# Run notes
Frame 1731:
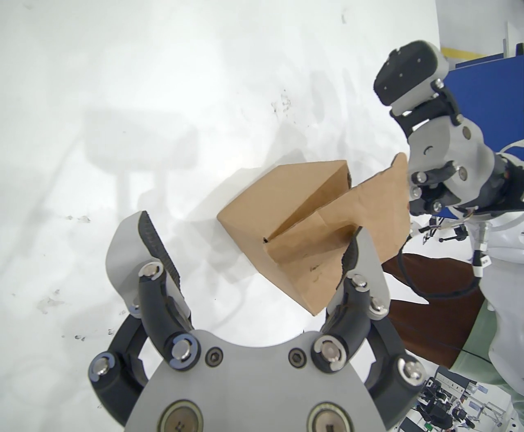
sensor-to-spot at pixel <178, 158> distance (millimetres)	151
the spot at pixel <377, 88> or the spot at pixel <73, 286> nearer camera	spot at pixel <73, 286>
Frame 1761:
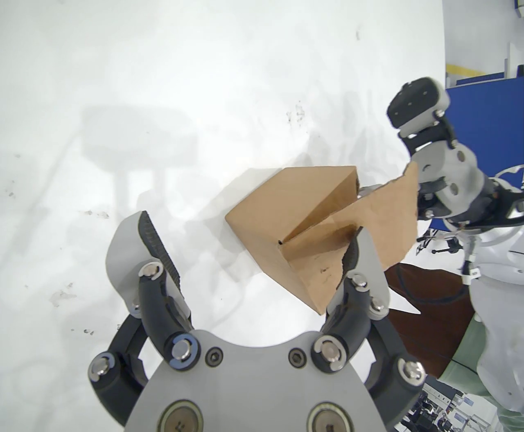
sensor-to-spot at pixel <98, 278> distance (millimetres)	137
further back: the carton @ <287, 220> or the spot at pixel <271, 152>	spot at pixel <271, 152>
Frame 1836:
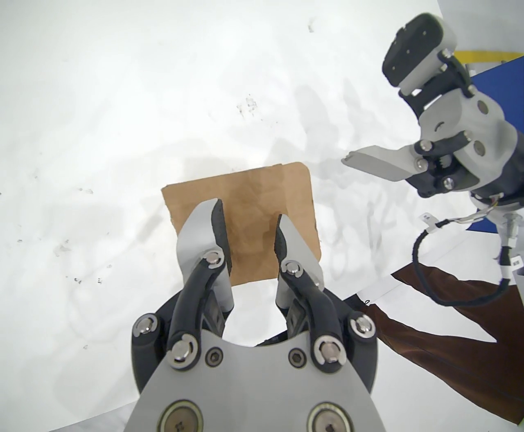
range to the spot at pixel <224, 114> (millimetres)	217
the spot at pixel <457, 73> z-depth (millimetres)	134
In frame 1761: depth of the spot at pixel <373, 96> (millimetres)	252
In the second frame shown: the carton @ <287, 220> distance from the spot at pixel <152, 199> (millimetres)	101
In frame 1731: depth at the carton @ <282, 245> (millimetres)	113
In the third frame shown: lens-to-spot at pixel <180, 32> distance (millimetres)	196
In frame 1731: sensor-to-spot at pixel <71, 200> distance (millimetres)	122
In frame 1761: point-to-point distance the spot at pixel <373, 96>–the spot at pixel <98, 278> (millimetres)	363
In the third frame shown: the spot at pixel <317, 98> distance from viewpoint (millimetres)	245
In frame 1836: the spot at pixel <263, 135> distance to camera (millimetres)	231
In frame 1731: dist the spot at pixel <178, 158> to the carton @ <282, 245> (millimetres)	105
